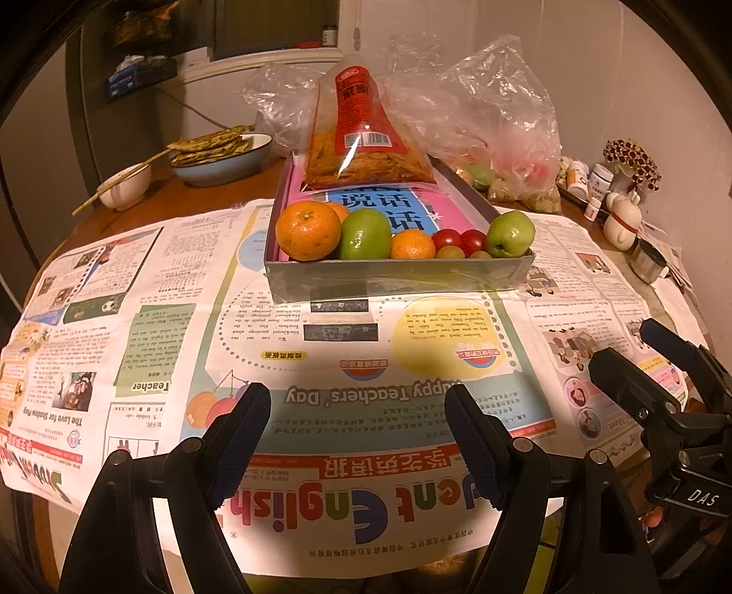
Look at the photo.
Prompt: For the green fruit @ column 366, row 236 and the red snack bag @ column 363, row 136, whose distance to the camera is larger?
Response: red snack bag

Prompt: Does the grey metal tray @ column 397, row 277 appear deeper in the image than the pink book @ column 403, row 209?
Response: No

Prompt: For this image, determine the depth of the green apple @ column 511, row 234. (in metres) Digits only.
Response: 0.197

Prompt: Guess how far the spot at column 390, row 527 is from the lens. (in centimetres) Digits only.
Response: 11.2

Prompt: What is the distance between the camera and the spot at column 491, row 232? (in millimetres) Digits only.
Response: 208

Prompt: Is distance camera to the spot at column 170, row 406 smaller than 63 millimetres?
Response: No

